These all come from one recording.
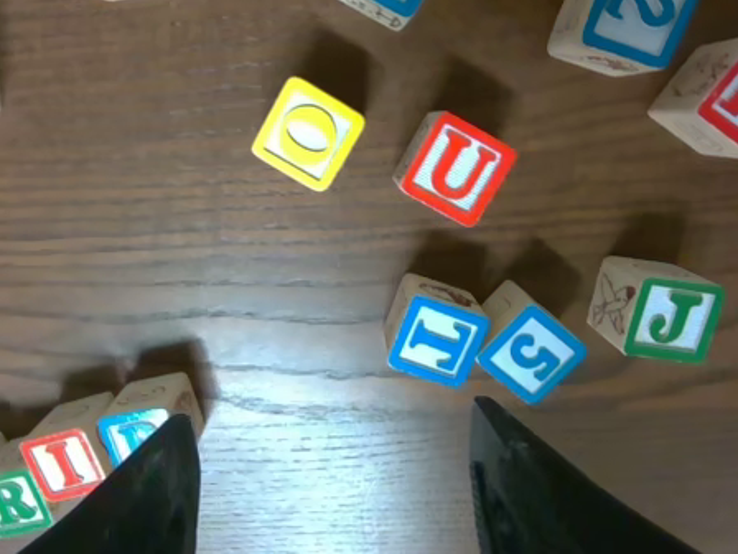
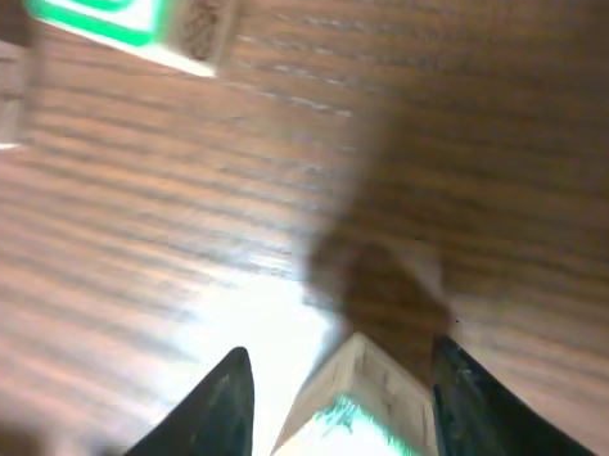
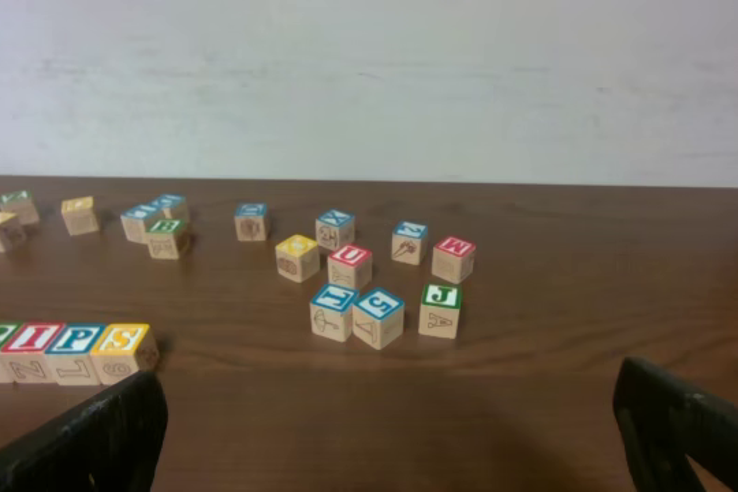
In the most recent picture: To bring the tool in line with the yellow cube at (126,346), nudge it left.
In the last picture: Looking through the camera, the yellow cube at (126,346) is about 0.30 m away.
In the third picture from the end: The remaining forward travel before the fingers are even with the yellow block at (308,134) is 0.11 m.
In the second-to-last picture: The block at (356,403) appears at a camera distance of 0.09 m.
